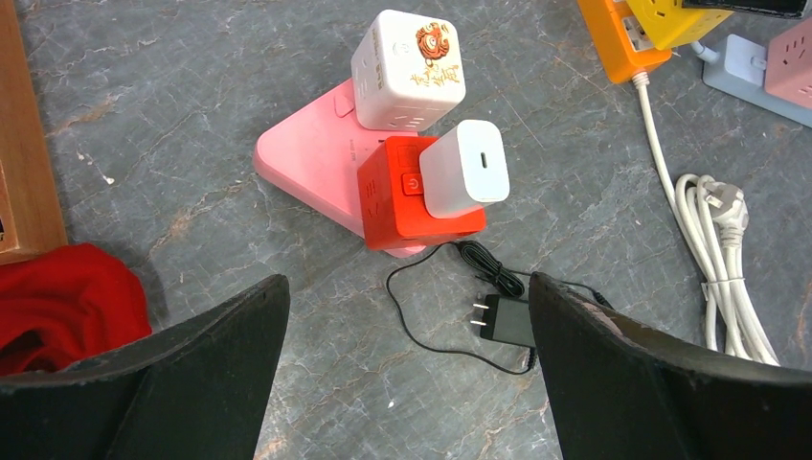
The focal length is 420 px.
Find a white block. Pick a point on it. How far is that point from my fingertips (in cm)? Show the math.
Where the fingertips would meet: at (407, 283), depth ~ 14.9 cm
White block: at (407, 59), depth ~ 24.7 cm
Forward = object depth - fingertip depth = 24.7 - 14.9 = 9.8 cm
Right of the fingertips ~ -0.1 cm
Down from the fingertips ~ -12.1 cm
Straight-line distance = sqrt(forward**2 + right**2 + down**2) = sqrt(9.8**2 + (-0.1)**2 + (-12.1)**2) = 15.6 cm
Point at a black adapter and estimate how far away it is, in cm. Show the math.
Location: (506, 328)
Edges: (501, 342), (510, 298)
Span in the image = sqrt((510 - 501)**2 + (342 - 298)**2) = 45 px
Physical span ~ 3.3 cm
Distance = focal length * physical span / span in the image = 420 * 3.3 / 45 = 30.8 cm
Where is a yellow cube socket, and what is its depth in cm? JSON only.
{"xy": [675, 24], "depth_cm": 32.1}
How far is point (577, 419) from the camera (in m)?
0.105
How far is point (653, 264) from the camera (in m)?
0.372
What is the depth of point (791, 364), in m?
0.388
